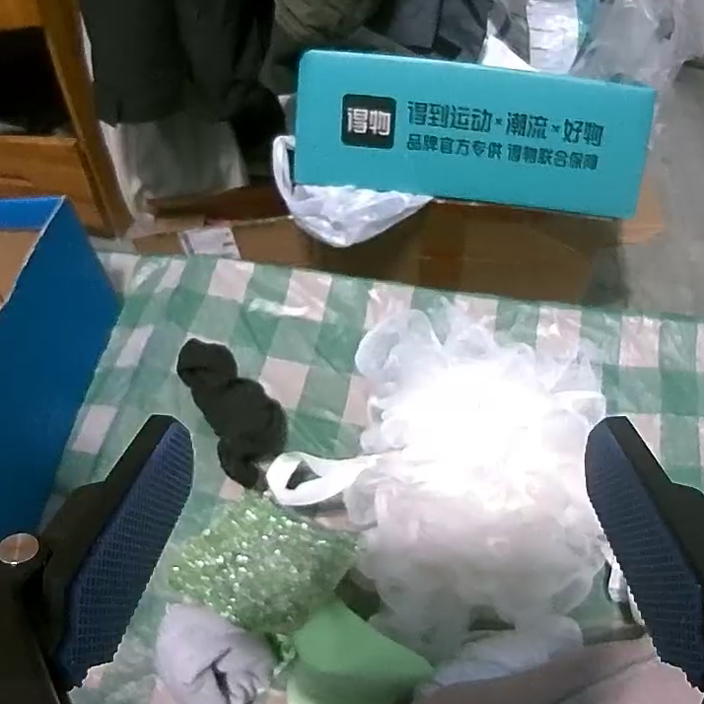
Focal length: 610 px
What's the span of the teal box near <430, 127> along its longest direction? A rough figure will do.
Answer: 14 in
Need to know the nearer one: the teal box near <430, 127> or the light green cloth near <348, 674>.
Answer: the light green cloth
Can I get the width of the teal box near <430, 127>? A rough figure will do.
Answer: 5 in
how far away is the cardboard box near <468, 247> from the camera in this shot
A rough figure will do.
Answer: 26 in
